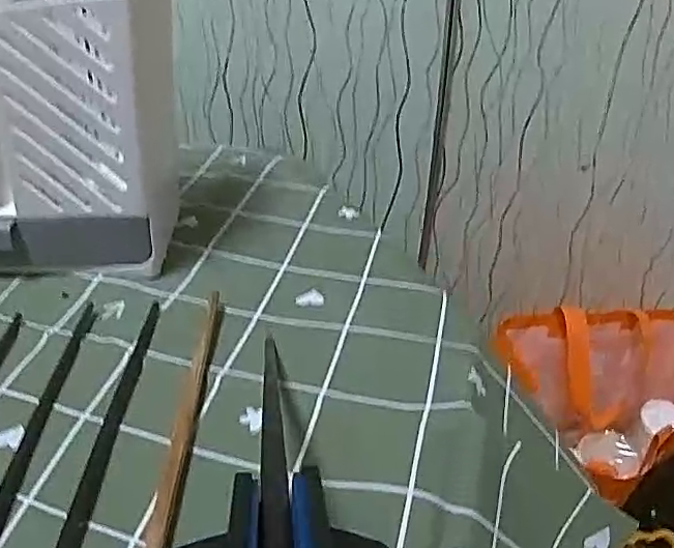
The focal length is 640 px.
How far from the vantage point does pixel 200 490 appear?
9.35 inches

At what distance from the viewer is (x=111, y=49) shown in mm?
279

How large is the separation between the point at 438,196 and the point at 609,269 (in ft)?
0.761

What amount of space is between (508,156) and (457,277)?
173 mm

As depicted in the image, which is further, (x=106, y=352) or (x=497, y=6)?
(x=497, y=6)

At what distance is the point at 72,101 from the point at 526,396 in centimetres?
28.2

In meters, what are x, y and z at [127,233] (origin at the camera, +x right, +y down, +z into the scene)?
(-0.115, -0.024, 0.340)

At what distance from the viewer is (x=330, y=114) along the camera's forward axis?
73.7cm

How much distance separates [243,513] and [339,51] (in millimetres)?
659

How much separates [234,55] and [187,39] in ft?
0.203

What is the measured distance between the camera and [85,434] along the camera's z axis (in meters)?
0.254

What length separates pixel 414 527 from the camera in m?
0.228

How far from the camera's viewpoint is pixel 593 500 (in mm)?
280

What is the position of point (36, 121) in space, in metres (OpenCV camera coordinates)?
(-0.153, -0.082, 0.298)

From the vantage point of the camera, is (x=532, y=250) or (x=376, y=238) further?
(x=532, y=250)

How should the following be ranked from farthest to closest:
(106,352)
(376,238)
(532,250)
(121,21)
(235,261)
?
(532,250)
(376,238)
(235,261)
(106,352)
(121,21)

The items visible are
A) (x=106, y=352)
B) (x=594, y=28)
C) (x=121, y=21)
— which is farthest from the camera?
(x=594, y=28)

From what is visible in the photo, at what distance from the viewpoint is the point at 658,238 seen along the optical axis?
0.705 m

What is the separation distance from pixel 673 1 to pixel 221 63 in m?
0.523

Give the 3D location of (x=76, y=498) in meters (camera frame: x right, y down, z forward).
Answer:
(-0.101, 0.087, 0.223)

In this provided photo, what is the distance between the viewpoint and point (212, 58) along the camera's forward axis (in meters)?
0.730

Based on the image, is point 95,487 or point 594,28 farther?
point 594,28

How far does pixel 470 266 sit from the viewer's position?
0.785 m
